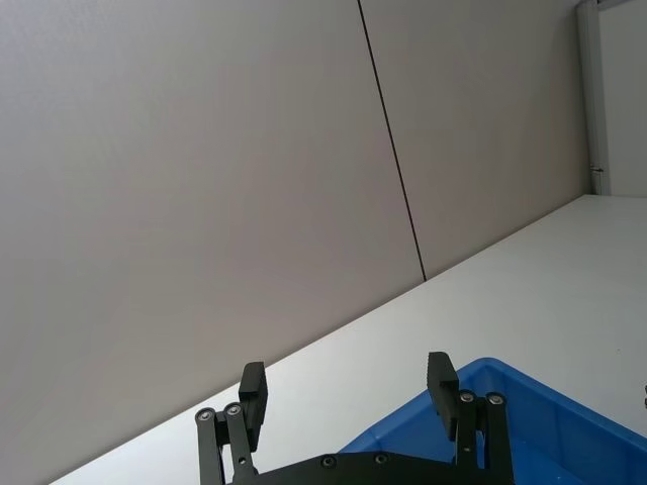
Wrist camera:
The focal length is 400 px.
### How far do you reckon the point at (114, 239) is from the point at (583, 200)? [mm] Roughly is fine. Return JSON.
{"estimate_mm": 804}

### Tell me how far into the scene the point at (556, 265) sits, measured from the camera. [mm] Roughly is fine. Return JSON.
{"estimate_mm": 582}

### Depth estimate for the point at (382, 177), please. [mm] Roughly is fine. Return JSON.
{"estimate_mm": 591}

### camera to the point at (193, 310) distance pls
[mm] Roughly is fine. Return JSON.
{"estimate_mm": 501}

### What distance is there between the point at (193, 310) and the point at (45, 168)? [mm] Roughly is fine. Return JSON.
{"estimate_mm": 226}

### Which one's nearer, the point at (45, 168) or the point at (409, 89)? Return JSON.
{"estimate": "point at (45, 168)"}

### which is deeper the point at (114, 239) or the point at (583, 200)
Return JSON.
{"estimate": "point at (583, 200)"}

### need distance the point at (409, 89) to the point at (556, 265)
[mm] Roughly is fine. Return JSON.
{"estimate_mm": 337}

